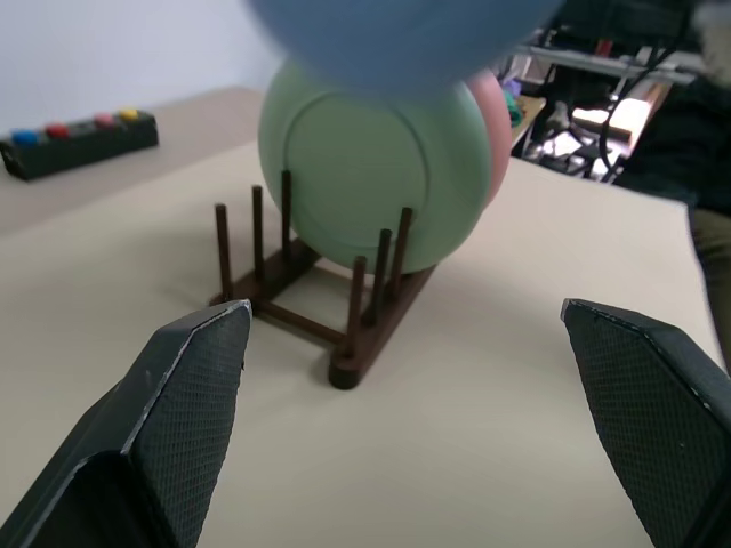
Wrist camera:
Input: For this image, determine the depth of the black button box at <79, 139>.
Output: About 20.2 inches
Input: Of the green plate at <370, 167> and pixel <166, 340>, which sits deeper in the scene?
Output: The green plate at <370, 167>
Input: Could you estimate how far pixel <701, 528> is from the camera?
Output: About 2.5 inches
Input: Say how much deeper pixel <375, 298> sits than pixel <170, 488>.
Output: About 10.5 inches
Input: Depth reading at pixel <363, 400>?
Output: About 11.4 inches
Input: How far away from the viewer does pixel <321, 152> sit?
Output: About 13.3 inches
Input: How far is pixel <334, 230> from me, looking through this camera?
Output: About 14.5 inches
